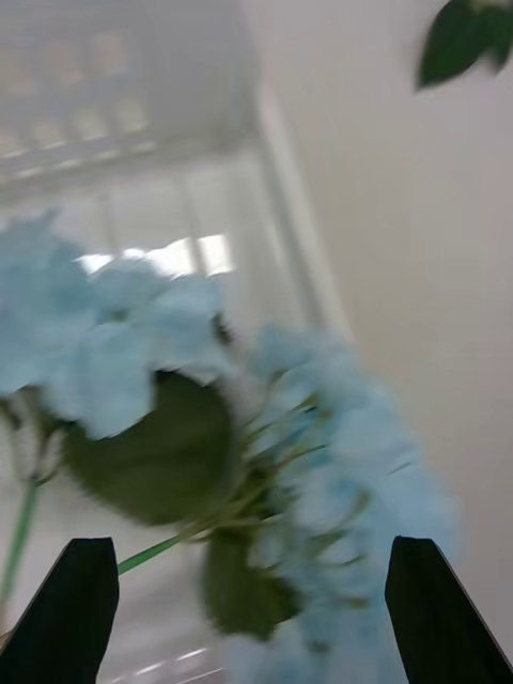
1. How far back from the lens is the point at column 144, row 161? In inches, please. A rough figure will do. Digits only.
11
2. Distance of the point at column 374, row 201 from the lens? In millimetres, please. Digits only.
278
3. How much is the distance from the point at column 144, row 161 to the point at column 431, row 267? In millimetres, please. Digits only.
201
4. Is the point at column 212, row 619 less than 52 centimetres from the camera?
yes
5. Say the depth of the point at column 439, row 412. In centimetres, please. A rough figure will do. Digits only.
26
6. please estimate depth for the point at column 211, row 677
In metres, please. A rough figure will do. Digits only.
0.22
